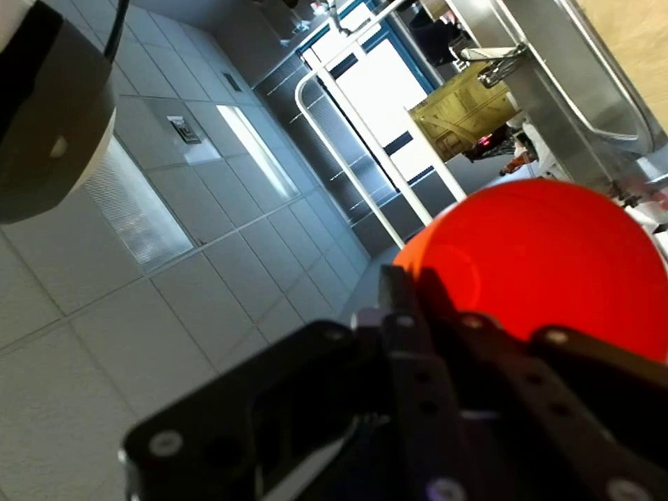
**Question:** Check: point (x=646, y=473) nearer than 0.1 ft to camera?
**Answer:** no

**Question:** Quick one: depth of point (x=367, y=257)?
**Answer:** 21 ft

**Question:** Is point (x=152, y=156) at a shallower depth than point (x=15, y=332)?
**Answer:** no

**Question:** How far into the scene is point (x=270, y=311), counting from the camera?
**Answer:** 14 ft

